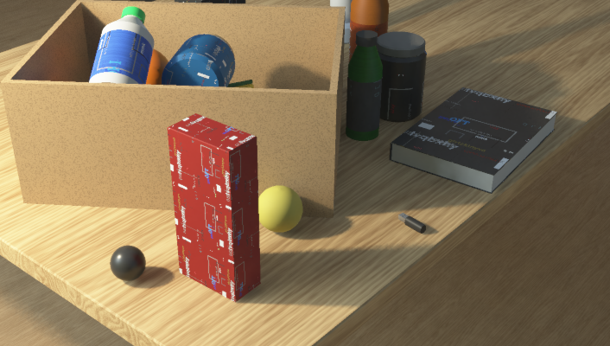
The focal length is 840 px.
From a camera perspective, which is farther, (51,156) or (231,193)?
(51,156)

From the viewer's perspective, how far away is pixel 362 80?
118.3 centimetres

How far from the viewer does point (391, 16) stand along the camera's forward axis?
1.683 meters

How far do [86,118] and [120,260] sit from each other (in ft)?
0.641

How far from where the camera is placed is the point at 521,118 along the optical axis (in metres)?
1.234

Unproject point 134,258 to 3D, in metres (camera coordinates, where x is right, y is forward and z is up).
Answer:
(-0.188, 0.920, -0.094)

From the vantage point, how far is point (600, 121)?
1.333 m

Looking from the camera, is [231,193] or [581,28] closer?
[231,193]

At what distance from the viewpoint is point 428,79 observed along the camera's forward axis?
142.3 centimetres

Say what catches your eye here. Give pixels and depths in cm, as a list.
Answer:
- bottle (123, 50): 101.7 cm
- ball (128, 263): 91.6 cm
- jar (201, 62): 106.1 cm

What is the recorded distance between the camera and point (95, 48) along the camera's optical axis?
1280 mm

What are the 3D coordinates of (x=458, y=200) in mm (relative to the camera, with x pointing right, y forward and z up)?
(198, 1093, -35)

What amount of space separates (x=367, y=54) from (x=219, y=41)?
0.206m

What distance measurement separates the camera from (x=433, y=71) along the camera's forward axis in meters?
1.451

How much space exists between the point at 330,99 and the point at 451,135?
27.8 cm

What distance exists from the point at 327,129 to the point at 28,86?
14.12 inches

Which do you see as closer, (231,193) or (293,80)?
(231,193)

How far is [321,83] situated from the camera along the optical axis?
1281mm
